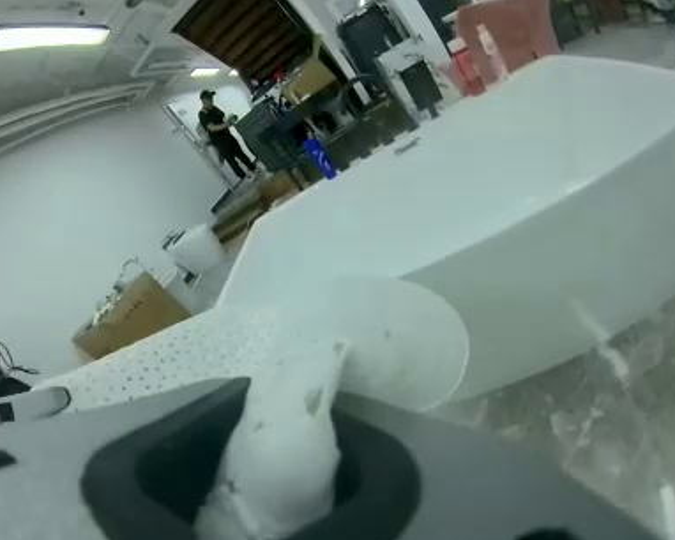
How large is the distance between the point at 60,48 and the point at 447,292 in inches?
131.96

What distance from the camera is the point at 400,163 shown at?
830mm

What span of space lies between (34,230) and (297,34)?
168.74 inches

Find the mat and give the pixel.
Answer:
(174, 355)

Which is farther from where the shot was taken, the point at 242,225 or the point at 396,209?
the point at 242,225

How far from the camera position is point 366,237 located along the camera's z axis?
2.067ft

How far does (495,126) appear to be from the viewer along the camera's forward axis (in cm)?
66.1

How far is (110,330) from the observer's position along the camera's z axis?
1.30 m

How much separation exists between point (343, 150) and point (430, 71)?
3.810 ft

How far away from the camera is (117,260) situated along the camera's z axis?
208.3 centimetres

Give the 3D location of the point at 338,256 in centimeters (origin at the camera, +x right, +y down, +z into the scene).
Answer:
(0.3, -3.1, 63.4)

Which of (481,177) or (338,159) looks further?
(338,159)

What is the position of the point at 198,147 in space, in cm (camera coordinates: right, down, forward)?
(-222.3, -206.2, 370.9)

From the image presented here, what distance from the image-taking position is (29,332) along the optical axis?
1.16 meters

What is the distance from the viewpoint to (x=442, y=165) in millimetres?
678

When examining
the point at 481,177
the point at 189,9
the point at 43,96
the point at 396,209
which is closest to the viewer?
the point at 481,177

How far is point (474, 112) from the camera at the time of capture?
783 mm

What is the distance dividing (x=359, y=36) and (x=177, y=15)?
2.08 metres
